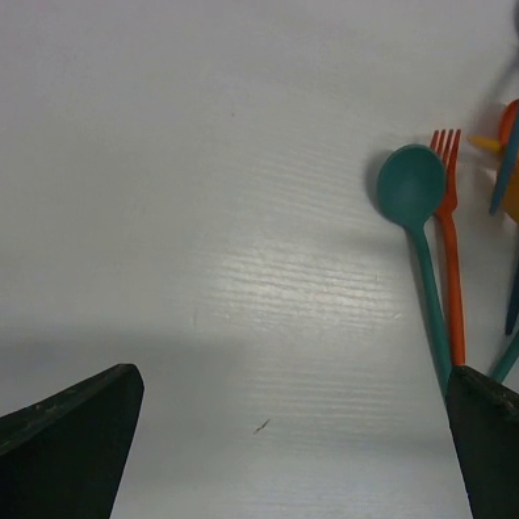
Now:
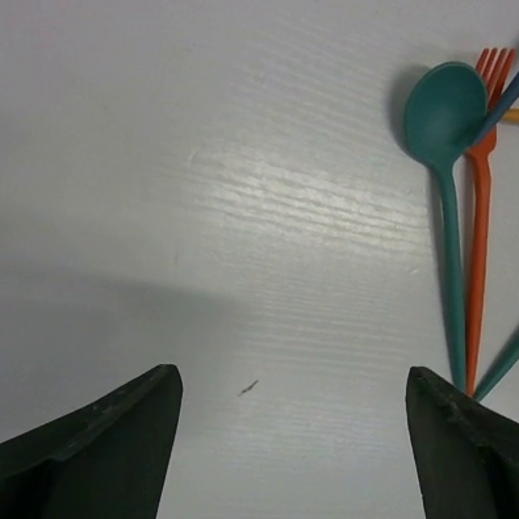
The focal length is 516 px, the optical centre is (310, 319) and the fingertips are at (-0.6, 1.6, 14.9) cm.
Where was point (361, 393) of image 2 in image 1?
[364, 428]
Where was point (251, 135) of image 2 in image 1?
[249, 217]
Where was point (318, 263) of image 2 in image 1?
[313, 314]
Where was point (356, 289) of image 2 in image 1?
[348, 334]
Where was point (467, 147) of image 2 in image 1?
[433, 209]
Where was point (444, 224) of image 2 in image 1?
[421, 273]
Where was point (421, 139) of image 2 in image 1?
[393, 206]
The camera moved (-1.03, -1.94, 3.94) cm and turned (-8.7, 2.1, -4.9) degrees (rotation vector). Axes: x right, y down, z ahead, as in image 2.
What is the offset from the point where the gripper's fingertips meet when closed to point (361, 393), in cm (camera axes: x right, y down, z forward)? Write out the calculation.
Match in image 1: (364, 428)
Lens distortion: small
Without the rotation = (364, 428) rotated by (8.7, -2.1, 4.9) degrees = (338, 351)
Parallax in y = 351 − 393 = -42 px
Pixels from centre = 351 − 319 = 32 px
Depth = (focal length × move down − pixels from centre × move ahead) / parallax = (516 × (-1.94) − 32 × 3.94) / (-42) = (-1001.04 − 126.08) / (-42) = -1127.12 / (-42) = 26.8 cm
Right of the camera = (x − centre x) × depth / focal length = (361 − 310) × 26.8 / 516 = 2.6 cm
Down from the camera = (y − centre y) × depth / focal length = (393 − 319) × 26.8 / 516 = 3.8 cm
Offset = (right, down, depth) − fingertips = (2.6, 3.8, 26.8) − (-0.6, 1.6, 14.9) = (3.2, 2.2, 11.9) cm
Would closing now pinch that exact spot? no
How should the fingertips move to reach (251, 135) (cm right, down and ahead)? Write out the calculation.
Match in image 1: (249, 217)
Lens distortion: small, but there's too little parallax to triangulate reliably
Depth by eye ≈ 21.3 cm
Right of the camera = (x − centre x) × depth / focal length = (251 − 310) × 21.3 / 516 = -2.4 cm
Down from the camera = (y − centre y) × depth / focal length = (135 − 319) × 21.3 / 516 = -7.6 cm
Offset = (right, down, depth) − fingertips = (-2.4, -7.6, 21.3) − (-0.6, 1.6, 14.9) = (-1.8, -9.2, 6.4) cm
Would closing now pinch that exact spot? no
